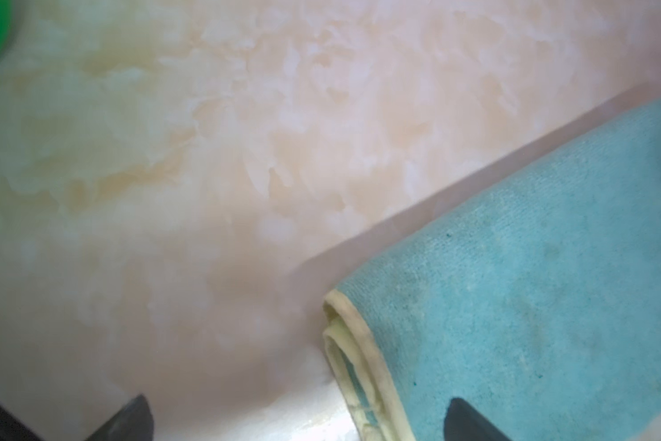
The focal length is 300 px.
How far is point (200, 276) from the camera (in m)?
0.134
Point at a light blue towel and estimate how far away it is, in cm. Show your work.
Pixel: (536, 308)
Opposite edges: (508, 178), (641, 429)
Size in the image = √((641 - 508)² + (429 - 178)²) = 284 px
Actual size ≈ 15.7 cm
Distance from the camera = focal length · actual size / size in the image = 300 · 15.7 / 284 = 16.6 cm
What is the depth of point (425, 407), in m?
0.136
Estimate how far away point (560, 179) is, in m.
0.159
